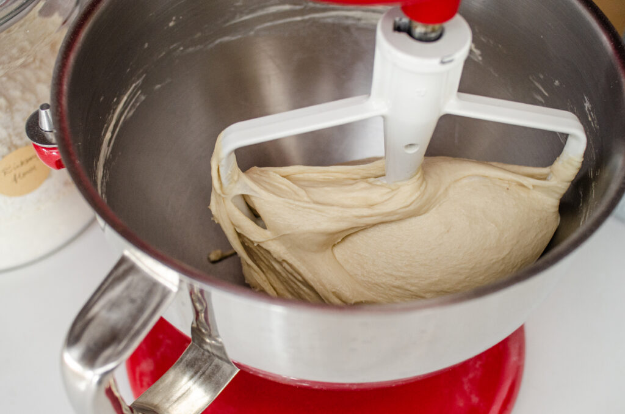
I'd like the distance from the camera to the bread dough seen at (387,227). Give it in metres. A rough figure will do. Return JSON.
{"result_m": 0.41}

